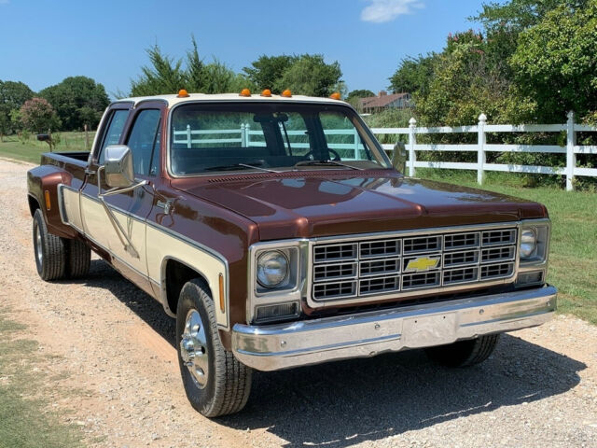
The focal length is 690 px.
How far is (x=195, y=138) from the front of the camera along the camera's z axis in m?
5.01

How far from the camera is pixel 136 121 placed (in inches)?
216

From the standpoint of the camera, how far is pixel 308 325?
3.44 metres

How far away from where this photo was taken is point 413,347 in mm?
3695

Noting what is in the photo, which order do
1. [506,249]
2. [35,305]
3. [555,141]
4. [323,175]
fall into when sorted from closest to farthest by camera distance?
[506,249]
[323,175]
[35,305]
[555,141]

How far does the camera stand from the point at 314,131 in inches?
215

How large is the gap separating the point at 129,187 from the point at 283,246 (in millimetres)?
1961

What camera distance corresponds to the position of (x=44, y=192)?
7051mm

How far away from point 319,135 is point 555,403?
260cm

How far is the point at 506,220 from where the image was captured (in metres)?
4.01

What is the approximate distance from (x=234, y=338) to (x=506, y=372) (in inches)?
91.5

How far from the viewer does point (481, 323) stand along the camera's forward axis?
3.88m

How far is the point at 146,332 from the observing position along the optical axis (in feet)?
19.0

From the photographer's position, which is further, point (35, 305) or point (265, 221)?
point (35, 305)

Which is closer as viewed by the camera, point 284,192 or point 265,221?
point 265,221

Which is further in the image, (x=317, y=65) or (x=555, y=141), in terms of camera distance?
(x=317, y=65)

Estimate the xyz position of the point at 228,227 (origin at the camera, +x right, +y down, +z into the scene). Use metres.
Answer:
(-0.37, 0.02, 3.59)

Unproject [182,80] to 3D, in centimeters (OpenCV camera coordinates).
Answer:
(-430, -531, 2541)

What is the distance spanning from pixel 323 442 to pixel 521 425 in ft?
3.87

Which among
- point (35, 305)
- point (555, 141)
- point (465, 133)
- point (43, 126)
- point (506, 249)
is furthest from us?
point (43, 126)

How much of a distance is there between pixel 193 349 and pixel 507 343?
8.85 ft

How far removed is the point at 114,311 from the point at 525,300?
3925 millimetres

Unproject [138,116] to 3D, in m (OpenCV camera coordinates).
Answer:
(-1.28, -0.86, 5.49)
